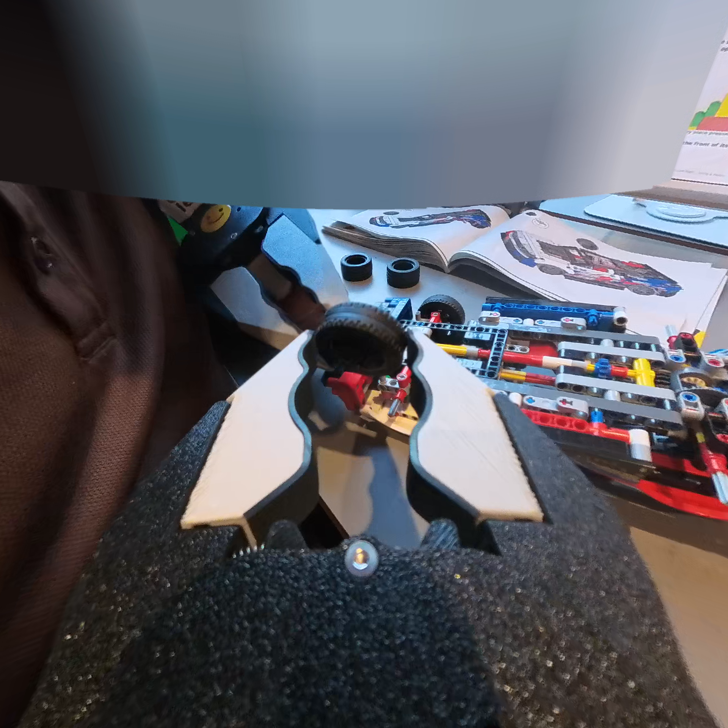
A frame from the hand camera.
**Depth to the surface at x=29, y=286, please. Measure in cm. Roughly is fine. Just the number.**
14

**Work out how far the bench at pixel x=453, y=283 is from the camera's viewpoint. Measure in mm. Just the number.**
396

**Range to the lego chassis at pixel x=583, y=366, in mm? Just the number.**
190

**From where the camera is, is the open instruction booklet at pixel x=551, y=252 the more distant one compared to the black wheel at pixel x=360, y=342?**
yep

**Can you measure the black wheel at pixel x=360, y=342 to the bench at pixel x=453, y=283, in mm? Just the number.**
301

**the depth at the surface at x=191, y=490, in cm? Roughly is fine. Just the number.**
7

